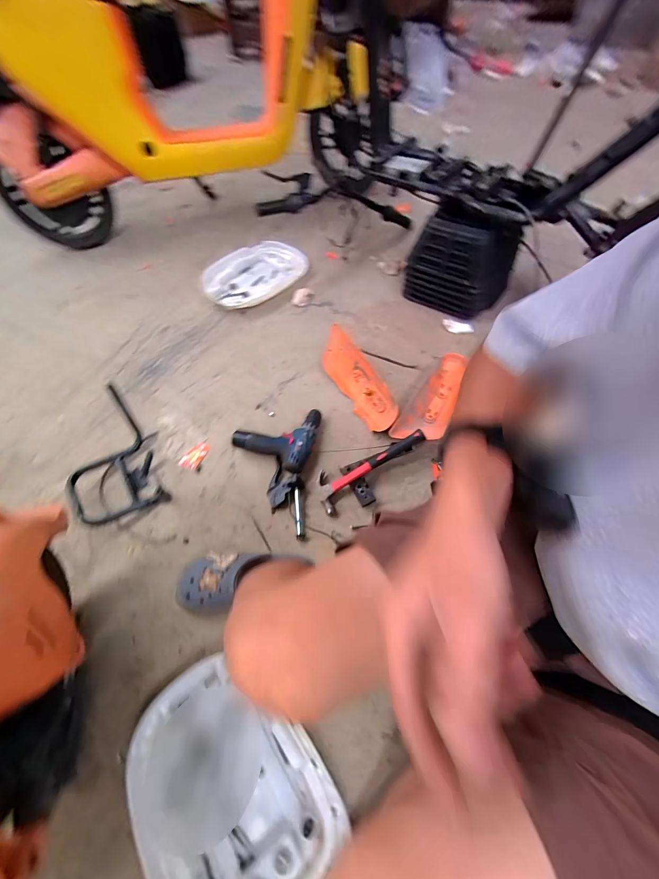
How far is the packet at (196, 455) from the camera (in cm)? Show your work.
Edge pixels: (204, 442), (188, 469)
Actual span parallel to the image plane: about 8.0 cm
Span in the image = sqrt((204 - 188)^2 + (469 - 442)^2) = 31 px
Focal length: about 330 px
Distance = focal length * actual span / span in the image = 330 * 8.0 / 31 = 85.2 cm
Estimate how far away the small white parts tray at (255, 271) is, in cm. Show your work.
Edge pixels: (207, 298), (302, 251)
Actual span parallel to the image plane: about 36.8 cm
Span in the image = sqrt((302 - 207)^2 + (298 - 251)^2) = 106 px
Distance = focal length * actual span / span in the image = 330 * 36.8 / 106 = 114.6 cm
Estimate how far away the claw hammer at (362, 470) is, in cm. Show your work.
Edge pixels: (320, 487), (426, 440)
Actual span parallel to the image plane: about 26.2 cm
Span in the image = sqrt((426 - 320)^2 + (487 - 440)^2) = 116 px
Distance = focal length * actual span / span in the image = 330 * 26.2 / 116 = 74.5 cm
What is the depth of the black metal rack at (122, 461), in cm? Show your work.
Edge pixels: (107, 382), (140, 513)
Actual span parallel to the image plane: about 30.9 cm
Span in the image = sqrt((140 - 107)^2 + (513 - 382)^2) = 135 px
Distance = focal length * actual span / span in the image = 330 * 30.9 / 135 = 75.5 cm
